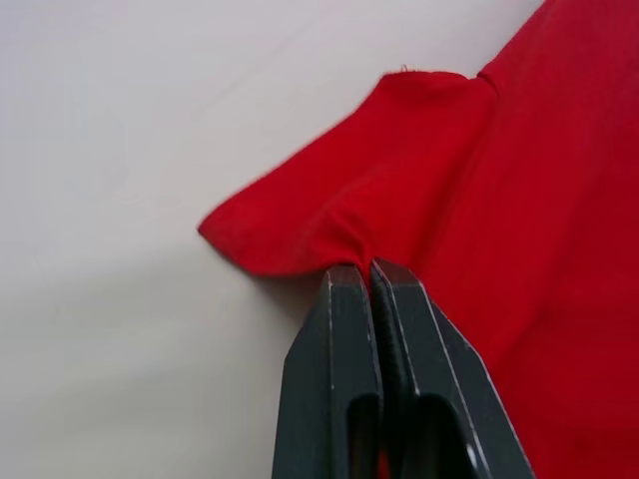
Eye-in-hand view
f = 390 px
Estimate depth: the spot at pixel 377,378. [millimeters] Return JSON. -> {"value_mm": 58}
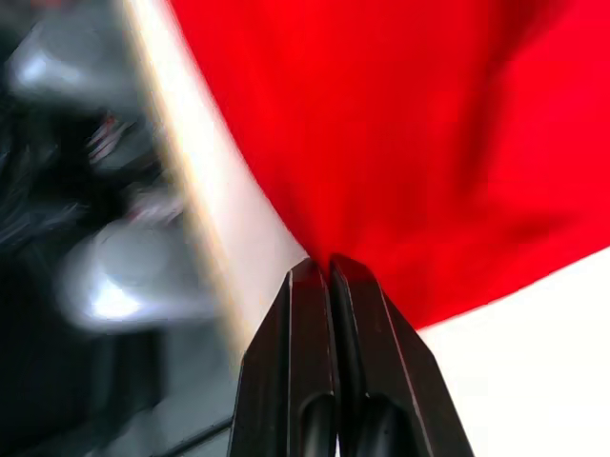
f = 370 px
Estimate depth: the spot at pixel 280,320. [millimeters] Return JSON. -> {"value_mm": 67}
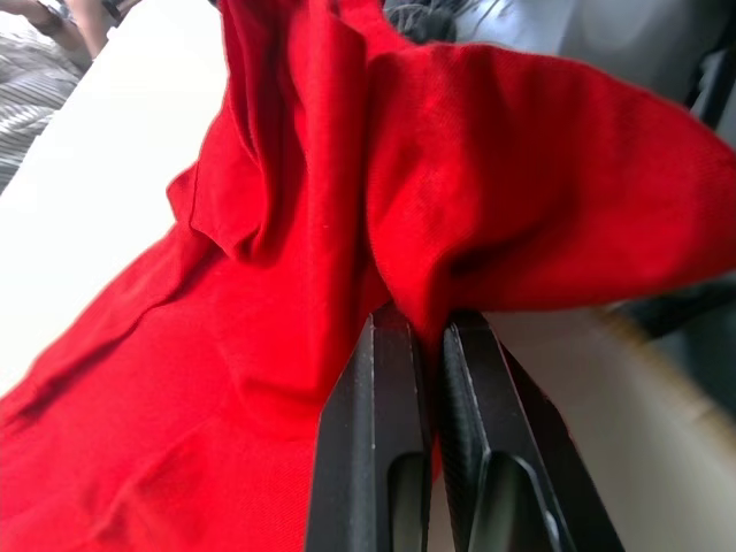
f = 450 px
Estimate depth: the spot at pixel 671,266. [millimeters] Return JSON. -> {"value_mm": 81}
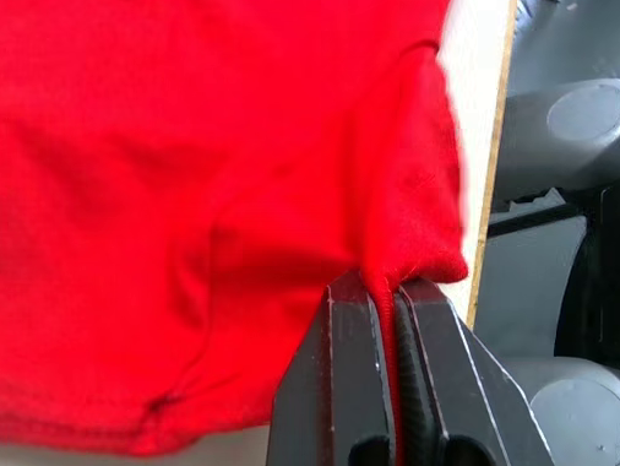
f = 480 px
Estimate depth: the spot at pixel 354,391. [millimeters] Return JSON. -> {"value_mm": 61}
